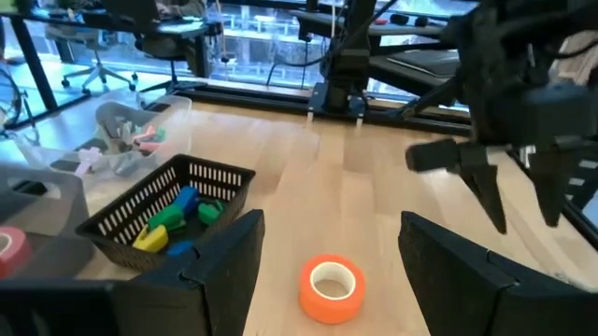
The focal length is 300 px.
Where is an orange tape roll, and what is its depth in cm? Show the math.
Location: (331, 309)
Opposite edges: (299, 289), (364, 289)
Apparent span = 364 - 299 = 65 px
Physical span: about 6.1 cm
Distance = focal length * physical span / apparent span = 300 * 6.1 / 65 = 28.2 cm
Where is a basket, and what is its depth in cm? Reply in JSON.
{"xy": [220, 180], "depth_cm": 39.1}
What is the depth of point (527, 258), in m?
0.366
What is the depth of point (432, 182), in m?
0.493
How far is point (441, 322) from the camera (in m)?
0.079
